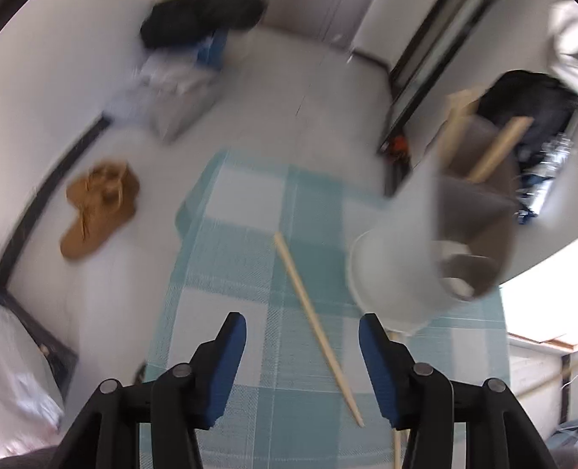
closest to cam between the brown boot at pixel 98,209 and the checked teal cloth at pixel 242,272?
The checked teal cloth
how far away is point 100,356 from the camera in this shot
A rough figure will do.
Approx. 0.45 m
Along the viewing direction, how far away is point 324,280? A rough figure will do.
Approx. 0.24 m
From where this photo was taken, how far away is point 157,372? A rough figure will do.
Approx. 0.16 m
